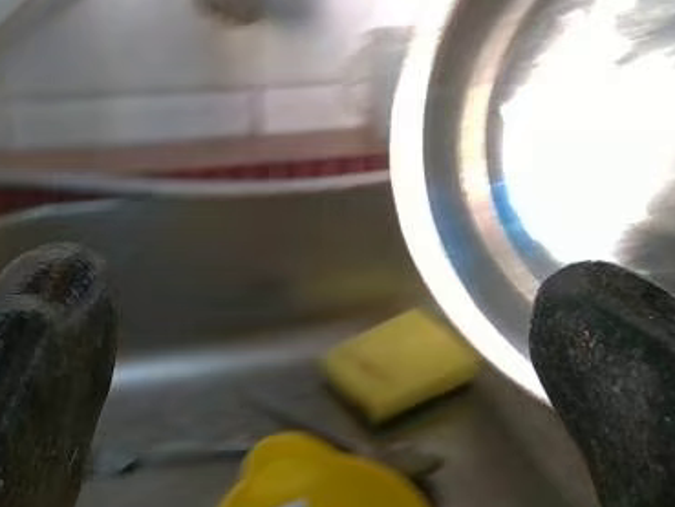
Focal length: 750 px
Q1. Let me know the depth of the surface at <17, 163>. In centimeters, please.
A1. 50.6 cm.

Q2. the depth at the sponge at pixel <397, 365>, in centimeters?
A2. It's roughly 54.0 cm from the lens.

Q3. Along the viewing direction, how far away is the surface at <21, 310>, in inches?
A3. I'd estimate 2.9 in.

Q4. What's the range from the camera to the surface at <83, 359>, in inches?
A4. Close to 3.4 in.

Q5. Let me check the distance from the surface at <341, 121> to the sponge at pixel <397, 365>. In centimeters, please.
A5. Looks like 19.6 cm.

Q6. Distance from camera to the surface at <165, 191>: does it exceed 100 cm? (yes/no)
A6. No.

